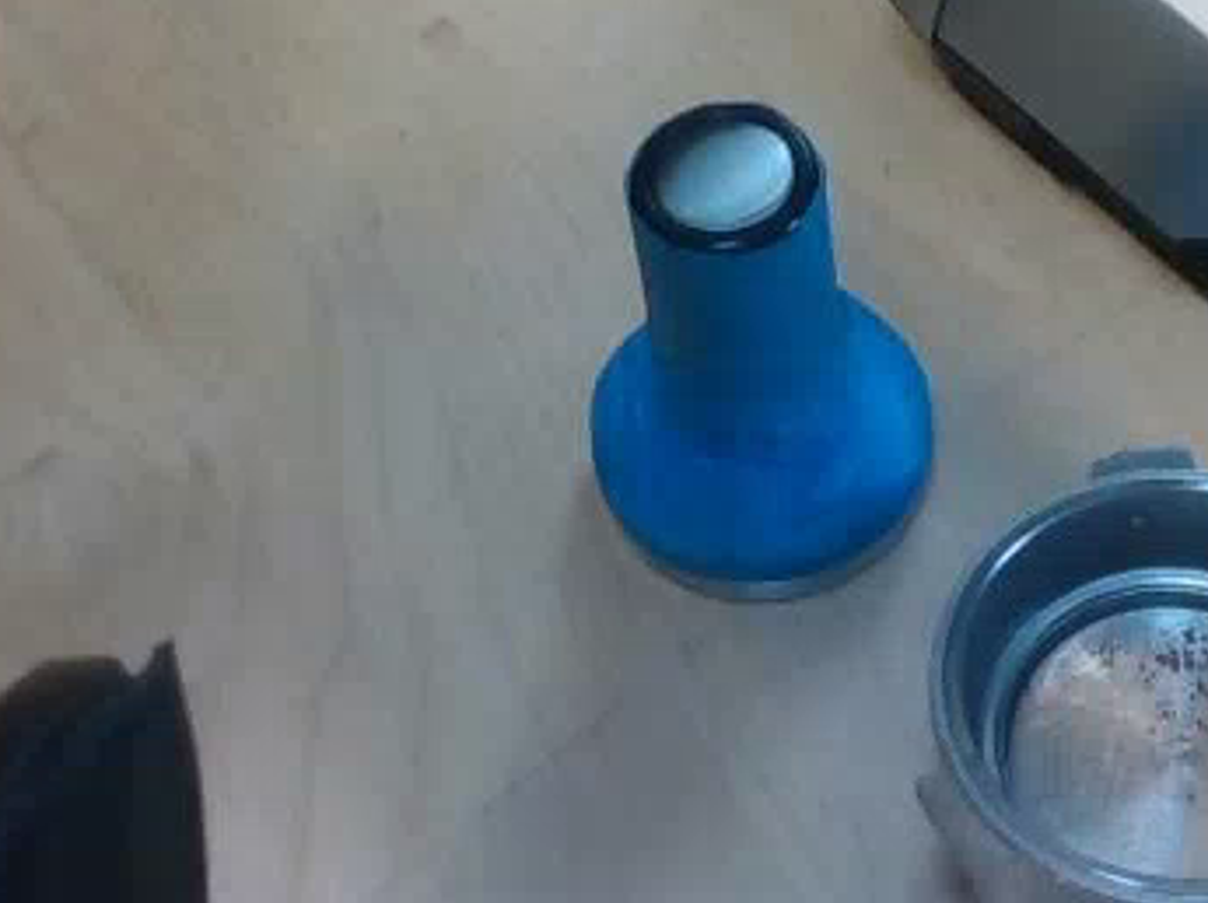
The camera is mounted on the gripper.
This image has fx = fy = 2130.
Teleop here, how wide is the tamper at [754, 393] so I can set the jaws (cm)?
It measures about 4.4cm.
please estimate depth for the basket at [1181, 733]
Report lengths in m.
Roughly 0.277m.
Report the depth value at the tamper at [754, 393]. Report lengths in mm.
287mm or so.
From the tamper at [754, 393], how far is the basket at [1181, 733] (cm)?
That's roughly 7.1cm.
